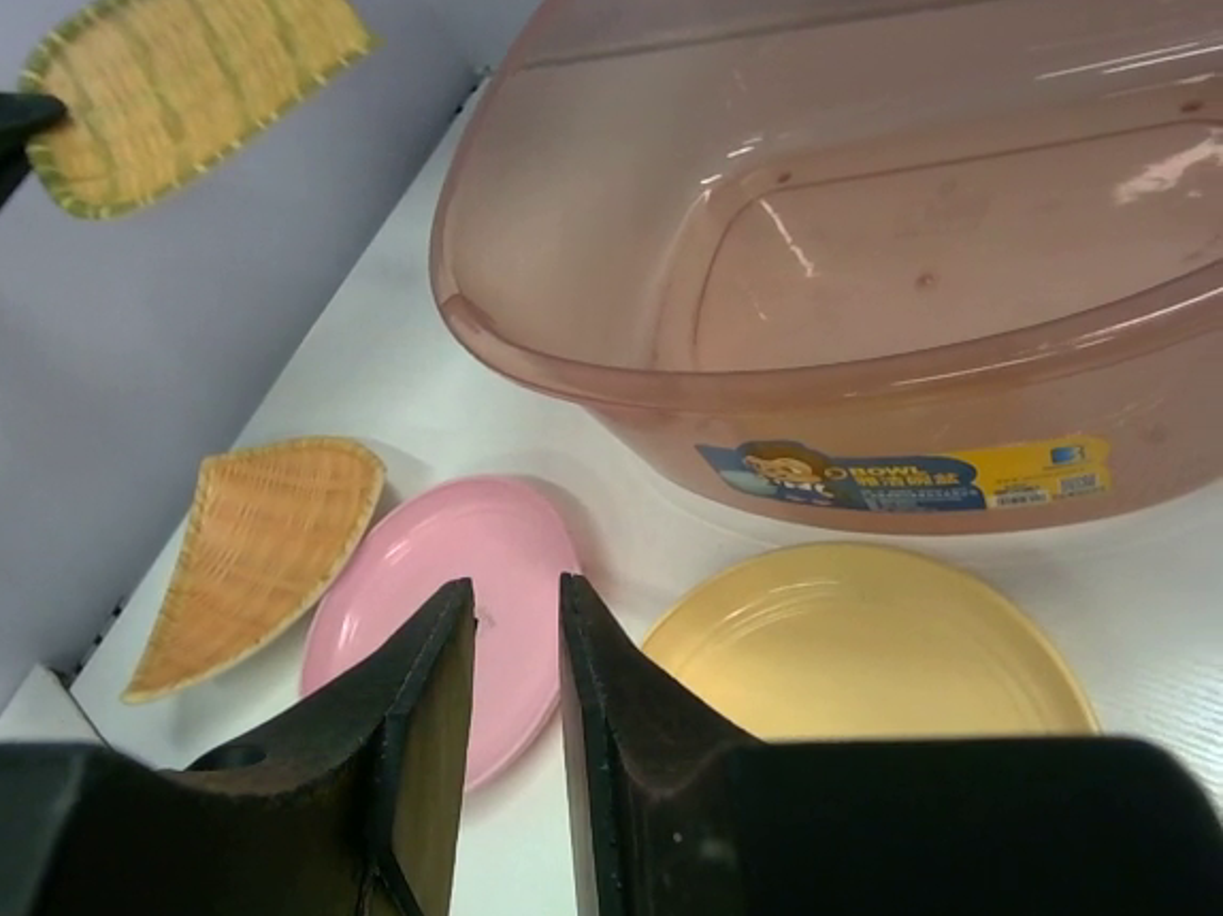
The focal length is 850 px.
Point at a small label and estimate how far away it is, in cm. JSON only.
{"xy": [1064, 469], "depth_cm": 28.1}
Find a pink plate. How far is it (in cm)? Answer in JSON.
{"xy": [491, 533], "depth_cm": 50.6}
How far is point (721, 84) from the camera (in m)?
0.518
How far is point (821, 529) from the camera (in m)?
0.394
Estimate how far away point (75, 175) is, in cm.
48.8
